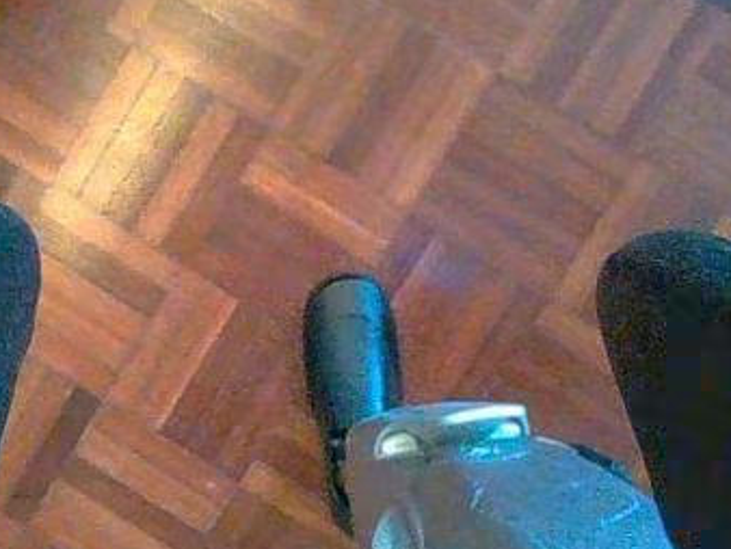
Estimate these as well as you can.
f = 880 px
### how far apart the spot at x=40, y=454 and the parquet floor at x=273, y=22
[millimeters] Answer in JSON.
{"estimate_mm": 384}

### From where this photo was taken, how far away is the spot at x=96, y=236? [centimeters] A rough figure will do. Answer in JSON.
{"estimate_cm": 66}

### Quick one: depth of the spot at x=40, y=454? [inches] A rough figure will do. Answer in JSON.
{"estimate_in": 26}

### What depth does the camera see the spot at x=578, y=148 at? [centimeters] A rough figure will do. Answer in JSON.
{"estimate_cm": 68}

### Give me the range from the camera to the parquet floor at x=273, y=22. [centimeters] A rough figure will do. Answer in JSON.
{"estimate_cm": 66}

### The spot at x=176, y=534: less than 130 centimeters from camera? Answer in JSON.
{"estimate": true}

